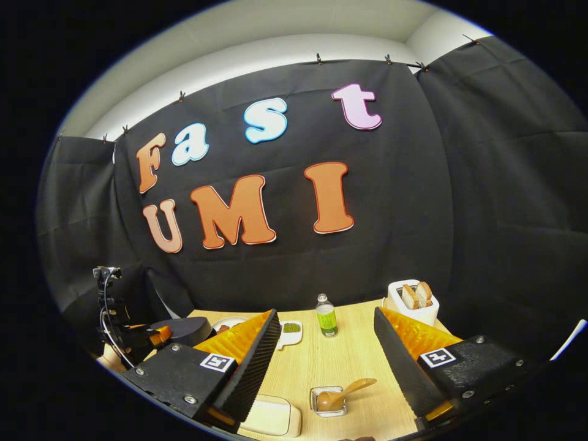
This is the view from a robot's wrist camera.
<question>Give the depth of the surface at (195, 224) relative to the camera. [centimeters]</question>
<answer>Around 84.2 cm.</answer>
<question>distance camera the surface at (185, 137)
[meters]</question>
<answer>That's 0.783 m.</answer>
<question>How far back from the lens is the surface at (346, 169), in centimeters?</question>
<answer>It's roughly 73.7 cm from the lens.</answer>
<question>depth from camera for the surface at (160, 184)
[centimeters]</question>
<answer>Around 82.4 cm.</answer>
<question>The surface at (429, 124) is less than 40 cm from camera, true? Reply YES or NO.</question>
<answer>NO.</answer>
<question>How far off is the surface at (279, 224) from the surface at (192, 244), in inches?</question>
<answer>It comes to 18.0 in.</answer>
